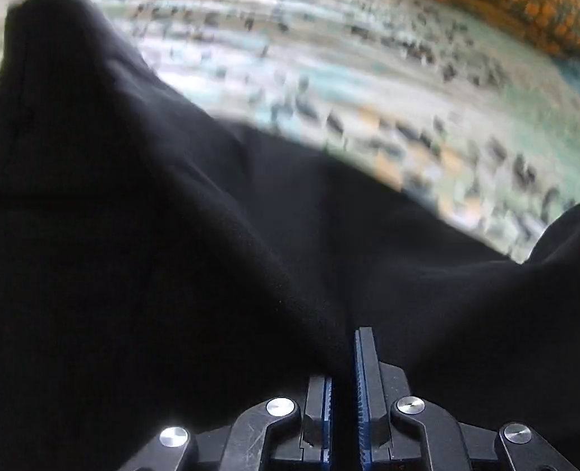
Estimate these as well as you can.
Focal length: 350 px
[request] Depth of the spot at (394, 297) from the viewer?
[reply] 13.8 cm
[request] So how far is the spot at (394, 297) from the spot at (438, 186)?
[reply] 19.4 cm
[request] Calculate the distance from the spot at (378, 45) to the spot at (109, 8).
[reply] 42.1 cm
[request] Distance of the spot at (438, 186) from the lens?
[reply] 29.3 cm
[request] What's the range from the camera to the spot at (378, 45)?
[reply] 45.1 cm
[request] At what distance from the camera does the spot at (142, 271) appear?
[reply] 12.5 cm
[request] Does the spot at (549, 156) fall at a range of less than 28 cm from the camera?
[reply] no
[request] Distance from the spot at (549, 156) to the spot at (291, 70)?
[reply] 40.4 cm
